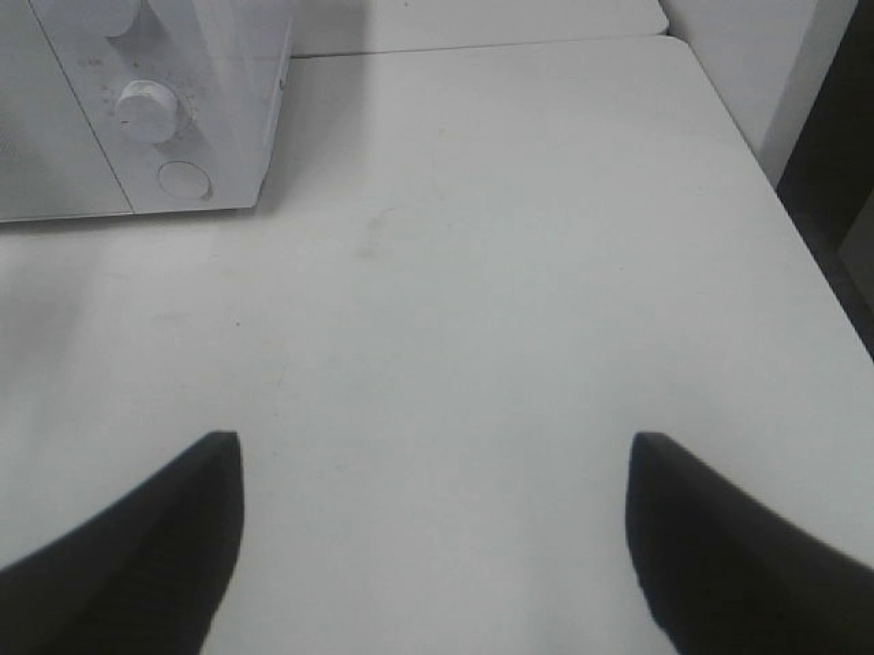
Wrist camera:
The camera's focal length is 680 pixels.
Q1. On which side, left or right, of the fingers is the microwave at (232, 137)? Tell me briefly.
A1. That's left.

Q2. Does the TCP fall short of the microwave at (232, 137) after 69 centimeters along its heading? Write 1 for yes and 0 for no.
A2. 0

